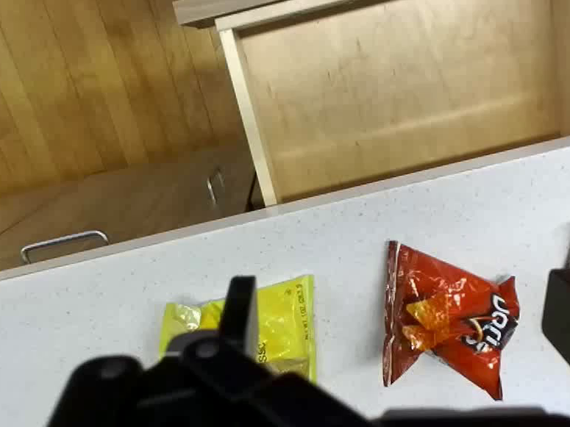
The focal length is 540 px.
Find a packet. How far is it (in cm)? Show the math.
Pixel: (451, 311)
Edges: (384, 313), (514, 328)
Size in the image = √((514 - 384)² + (328 - 313)²) = 131 px
Real size ≈ 11.1 cm
Depth = focal length · real size / size in the image = 540 · 11.1 / 131 = 45.8 cm
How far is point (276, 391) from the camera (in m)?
0.094
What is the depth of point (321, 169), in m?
0.635
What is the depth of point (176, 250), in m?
0.513
